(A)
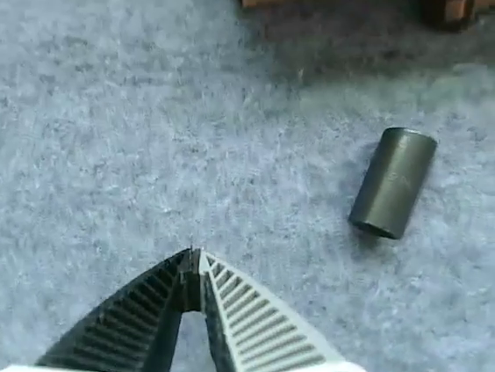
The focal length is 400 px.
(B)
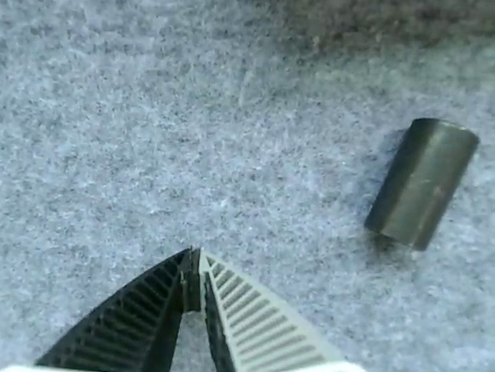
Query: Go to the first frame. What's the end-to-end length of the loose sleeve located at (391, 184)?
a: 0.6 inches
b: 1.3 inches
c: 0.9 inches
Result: b
